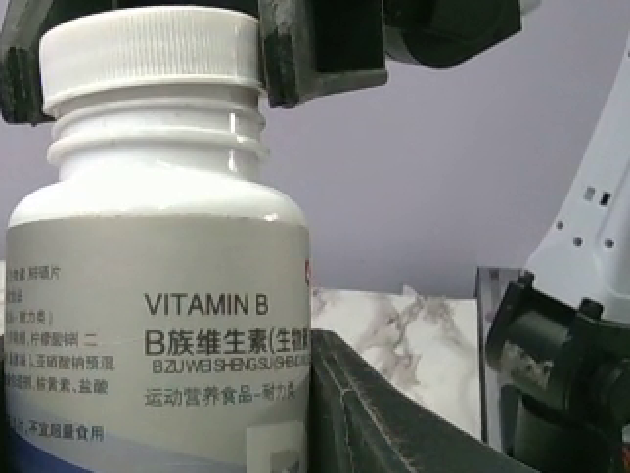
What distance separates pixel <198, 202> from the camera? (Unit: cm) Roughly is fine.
11
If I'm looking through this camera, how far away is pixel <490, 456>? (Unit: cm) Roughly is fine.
9
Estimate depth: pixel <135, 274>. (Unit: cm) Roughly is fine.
10
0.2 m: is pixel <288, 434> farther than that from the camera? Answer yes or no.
no
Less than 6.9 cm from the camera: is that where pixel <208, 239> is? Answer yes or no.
no
